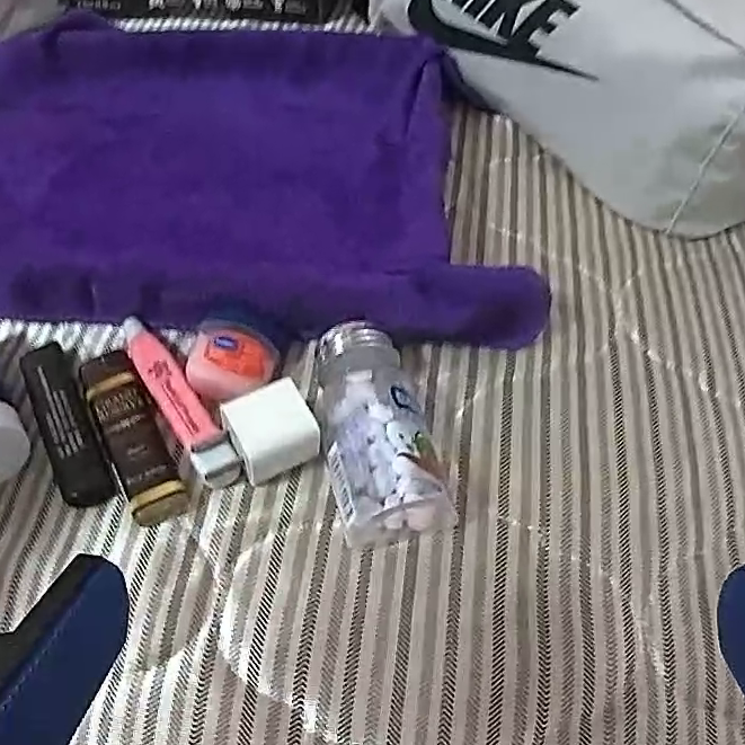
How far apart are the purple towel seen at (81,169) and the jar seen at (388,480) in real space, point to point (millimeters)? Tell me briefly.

Roughly 257mm in a straight line.

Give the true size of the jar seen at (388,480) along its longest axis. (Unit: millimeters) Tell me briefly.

Probably 82mm.

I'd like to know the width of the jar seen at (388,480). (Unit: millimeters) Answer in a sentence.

I'd put it at 36mm.

